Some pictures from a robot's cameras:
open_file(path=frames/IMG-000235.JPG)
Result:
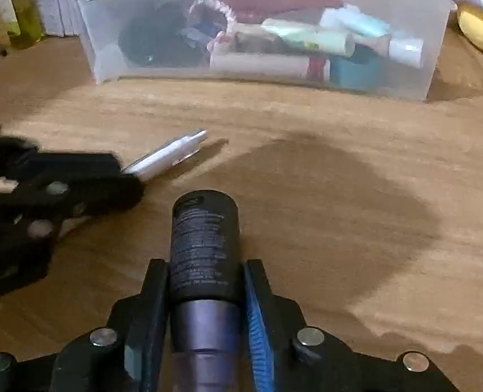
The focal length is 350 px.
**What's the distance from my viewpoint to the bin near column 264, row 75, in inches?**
9.0 in.

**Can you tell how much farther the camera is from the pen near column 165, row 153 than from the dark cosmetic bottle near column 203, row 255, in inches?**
2.4 in.

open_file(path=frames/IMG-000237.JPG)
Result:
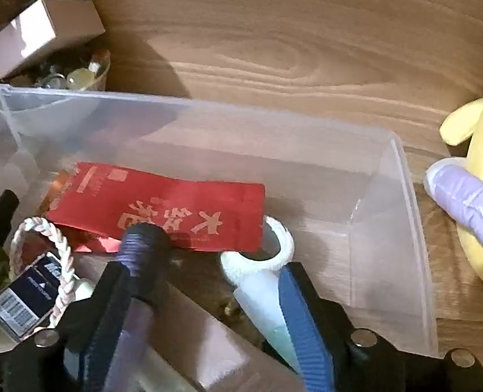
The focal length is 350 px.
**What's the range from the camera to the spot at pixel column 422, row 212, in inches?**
9.3 in.

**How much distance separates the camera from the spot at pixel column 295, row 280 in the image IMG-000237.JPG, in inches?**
4.1 in.

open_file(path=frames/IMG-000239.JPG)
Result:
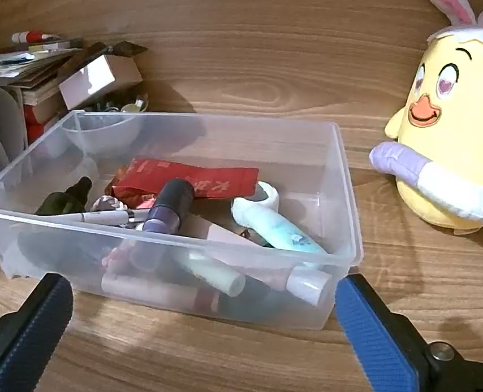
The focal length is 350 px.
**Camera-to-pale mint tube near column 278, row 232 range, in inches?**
9.5 in.

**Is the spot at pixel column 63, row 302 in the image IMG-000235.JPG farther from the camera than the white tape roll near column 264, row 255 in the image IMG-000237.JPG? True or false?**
False.

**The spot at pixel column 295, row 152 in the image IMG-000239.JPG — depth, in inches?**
12.2 in.

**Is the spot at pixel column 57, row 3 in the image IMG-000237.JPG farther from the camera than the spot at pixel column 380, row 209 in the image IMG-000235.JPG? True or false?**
True.

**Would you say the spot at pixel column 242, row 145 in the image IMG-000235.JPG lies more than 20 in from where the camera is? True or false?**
False.

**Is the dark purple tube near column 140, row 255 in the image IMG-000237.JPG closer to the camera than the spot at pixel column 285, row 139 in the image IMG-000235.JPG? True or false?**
True.

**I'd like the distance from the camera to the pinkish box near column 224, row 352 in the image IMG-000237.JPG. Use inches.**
5.4 in.

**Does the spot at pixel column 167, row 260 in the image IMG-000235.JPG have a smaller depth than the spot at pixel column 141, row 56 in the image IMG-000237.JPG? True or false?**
True.

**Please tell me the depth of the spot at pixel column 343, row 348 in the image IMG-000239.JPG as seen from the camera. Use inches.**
8.0 in.

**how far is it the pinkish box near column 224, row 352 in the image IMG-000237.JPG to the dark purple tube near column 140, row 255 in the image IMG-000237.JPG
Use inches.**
2.2 in.

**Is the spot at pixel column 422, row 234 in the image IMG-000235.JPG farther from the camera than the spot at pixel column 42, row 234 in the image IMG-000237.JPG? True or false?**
False.

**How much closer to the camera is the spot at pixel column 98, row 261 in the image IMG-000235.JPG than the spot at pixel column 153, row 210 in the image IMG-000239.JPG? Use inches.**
3.7 in.

